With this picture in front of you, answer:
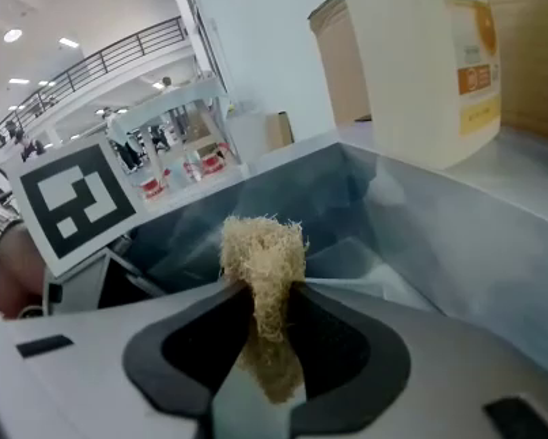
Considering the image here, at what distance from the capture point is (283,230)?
0.114 meters

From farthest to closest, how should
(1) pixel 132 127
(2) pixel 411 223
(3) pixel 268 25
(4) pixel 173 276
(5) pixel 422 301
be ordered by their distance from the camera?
(1) pixel 132 127
(3) pixel 268 25
(4) pixel 173 276
(5) pixel 422 301
(2) pixel 411 223

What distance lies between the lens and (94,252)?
92 mm

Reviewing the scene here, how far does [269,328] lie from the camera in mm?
112

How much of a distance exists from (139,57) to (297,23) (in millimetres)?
6539

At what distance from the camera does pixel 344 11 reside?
8.59 inches

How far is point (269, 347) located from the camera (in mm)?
115

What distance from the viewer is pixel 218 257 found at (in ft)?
0.732

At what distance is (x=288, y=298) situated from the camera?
11.0cm

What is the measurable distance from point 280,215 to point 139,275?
144 millimetres

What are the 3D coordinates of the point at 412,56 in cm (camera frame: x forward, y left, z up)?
(7.8, -7.9, 8.7)

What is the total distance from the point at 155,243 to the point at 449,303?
0.901ft

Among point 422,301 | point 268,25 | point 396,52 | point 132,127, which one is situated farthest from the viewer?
point 132,127

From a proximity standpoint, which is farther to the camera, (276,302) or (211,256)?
(211,256)

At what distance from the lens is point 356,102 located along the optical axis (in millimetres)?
331

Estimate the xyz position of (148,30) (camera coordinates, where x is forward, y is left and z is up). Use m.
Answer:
(3.577, 3.481, 4.982)

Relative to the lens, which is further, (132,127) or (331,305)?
(132,127)

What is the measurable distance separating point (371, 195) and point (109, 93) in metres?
7.340

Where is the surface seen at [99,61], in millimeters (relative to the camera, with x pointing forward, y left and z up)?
(3608, 4984, 4200)

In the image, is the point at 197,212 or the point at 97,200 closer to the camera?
the point at 97,200

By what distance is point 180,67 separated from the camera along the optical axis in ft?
14.789

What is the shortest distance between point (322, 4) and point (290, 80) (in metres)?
0.321

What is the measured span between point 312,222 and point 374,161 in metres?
0.103
